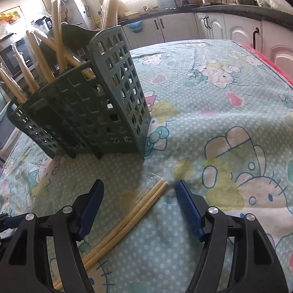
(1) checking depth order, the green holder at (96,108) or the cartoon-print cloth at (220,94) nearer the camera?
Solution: The green holder is closer to the camera.
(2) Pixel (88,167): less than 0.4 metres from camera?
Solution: Yes
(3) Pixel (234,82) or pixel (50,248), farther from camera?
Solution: Pixel (234,82) is further away.
